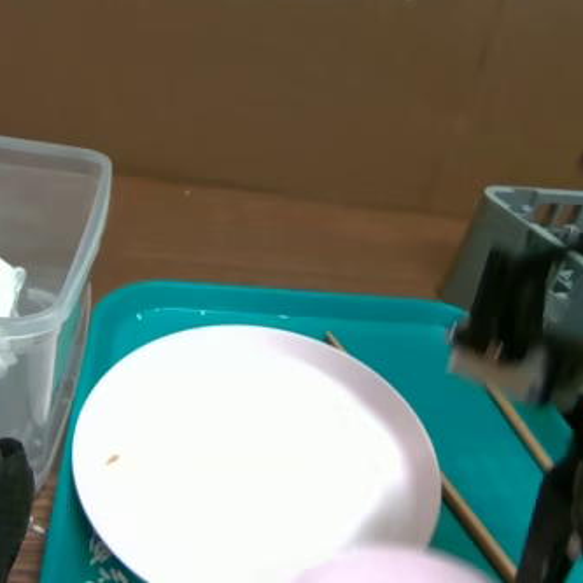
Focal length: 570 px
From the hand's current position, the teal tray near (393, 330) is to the right.
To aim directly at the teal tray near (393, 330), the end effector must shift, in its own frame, down.
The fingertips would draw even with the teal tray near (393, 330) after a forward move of 306 millimeters.
